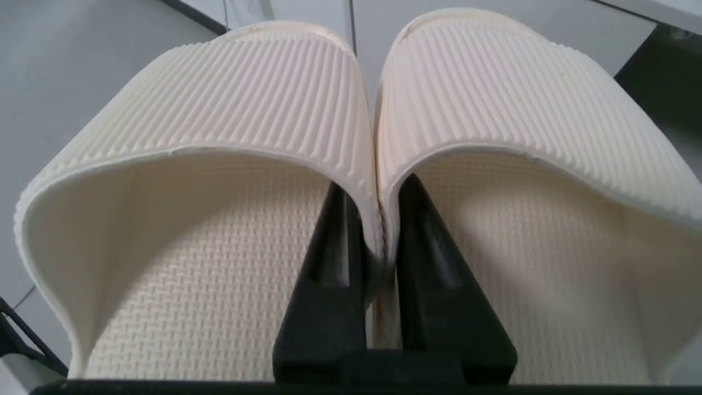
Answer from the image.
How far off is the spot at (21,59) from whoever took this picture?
Roughly 149.4 centimetres.

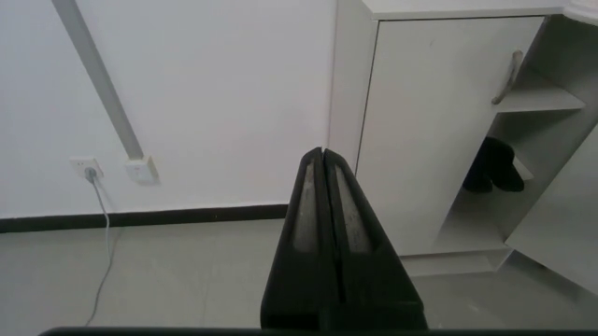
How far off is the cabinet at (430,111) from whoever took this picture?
Roughly 58.8 centimetres.

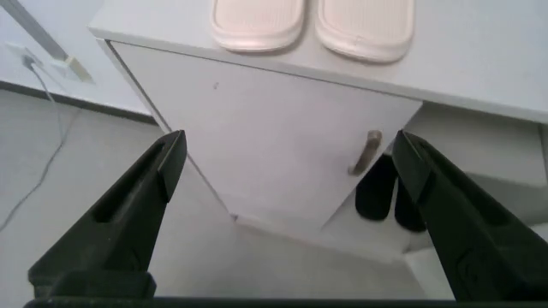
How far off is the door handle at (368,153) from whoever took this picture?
Roughly 31.7 centimetres.

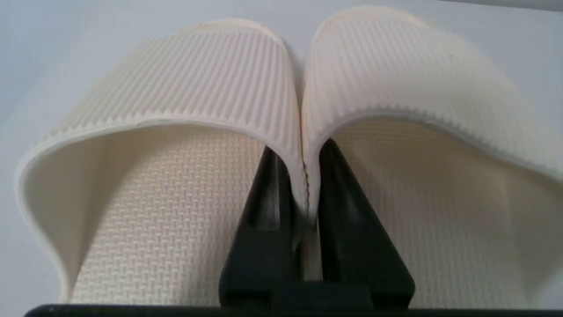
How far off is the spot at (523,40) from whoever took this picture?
Roughly 19.6 centimetres.

